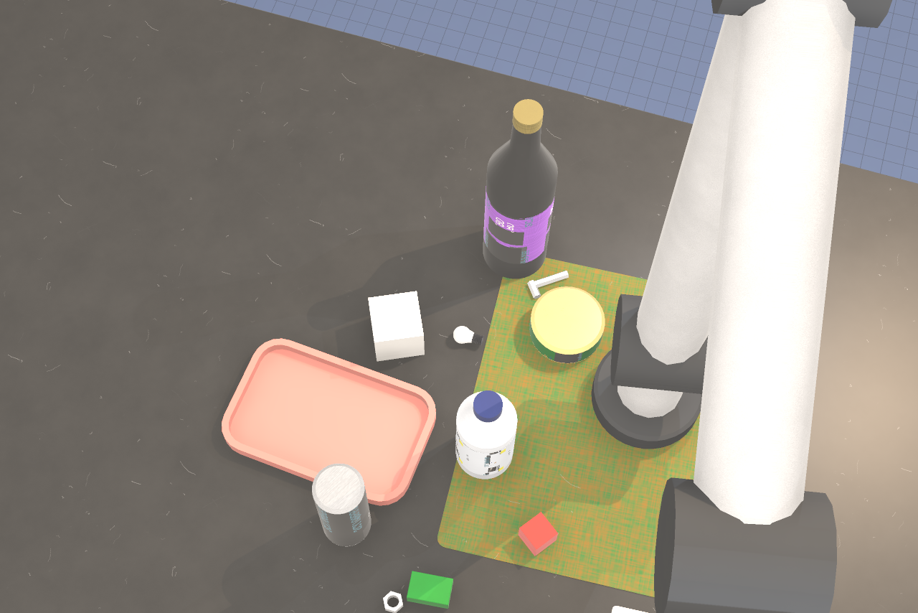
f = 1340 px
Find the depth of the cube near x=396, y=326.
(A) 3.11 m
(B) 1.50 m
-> (B) 1.50 m
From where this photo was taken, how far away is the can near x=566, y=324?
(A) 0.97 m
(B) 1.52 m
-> (B) 1.52 m
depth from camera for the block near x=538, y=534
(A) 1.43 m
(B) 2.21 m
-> (A) 1.43 m
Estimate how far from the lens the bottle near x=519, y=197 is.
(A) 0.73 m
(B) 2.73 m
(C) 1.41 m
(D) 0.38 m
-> (C) 1.41 m
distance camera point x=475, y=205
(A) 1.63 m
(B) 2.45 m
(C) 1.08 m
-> (A) 1.63 m
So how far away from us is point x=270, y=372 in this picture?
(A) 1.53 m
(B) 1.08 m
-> (A) 1.53 m
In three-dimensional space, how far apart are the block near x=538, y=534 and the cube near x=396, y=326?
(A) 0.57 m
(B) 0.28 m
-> (B) 0.28 m
